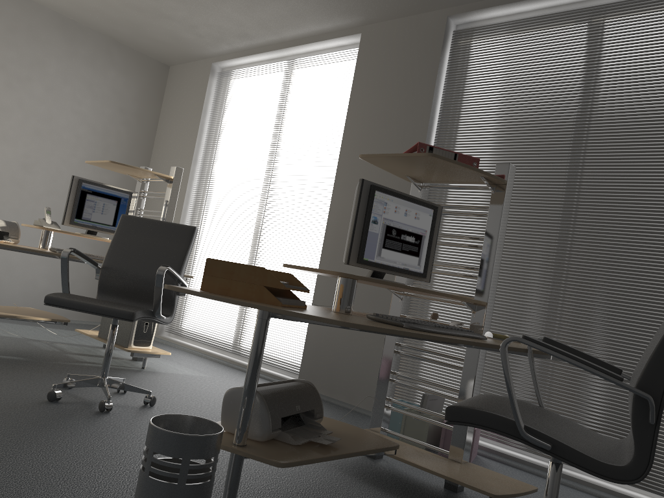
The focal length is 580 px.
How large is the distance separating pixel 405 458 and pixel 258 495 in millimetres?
714

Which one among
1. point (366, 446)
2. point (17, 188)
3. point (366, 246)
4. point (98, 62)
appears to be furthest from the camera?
point (98, 62)

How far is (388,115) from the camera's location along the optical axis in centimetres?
439

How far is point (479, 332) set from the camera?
106 inches

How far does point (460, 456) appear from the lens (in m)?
2.66

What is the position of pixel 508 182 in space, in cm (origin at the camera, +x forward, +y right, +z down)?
(276, 85, -32)

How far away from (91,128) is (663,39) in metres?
5.12

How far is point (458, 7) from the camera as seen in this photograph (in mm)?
4144

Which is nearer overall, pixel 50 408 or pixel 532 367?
pixel 532 367

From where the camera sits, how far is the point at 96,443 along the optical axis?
2429 millimetres

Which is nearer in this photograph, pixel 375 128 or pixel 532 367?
pixel 532 367

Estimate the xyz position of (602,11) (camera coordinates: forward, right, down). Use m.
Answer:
(3.53, 1.66, -1.46)

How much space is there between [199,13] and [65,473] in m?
4.15

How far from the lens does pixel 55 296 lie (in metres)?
2.91

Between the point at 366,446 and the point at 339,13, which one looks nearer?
the point at 366,446

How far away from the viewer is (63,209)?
5.80 meters

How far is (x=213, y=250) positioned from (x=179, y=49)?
7.12 feet

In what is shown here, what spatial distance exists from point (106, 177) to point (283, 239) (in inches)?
90.0

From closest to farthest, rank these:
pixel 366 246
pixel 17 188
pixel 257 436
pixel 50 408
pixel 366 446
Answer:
pixel 257 436 < pixel 366 446 < pixel 366 246 < pixel 50 408 < pixel 17 188

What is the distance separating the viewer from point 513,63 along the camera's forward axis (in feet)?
12.7

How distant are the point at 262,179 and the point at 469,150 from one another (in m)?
2.10

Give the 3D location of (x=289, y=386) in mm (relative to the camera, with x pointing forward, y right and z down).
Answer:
(2145, -158, 512)

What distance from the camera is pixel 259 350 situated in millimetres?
1828
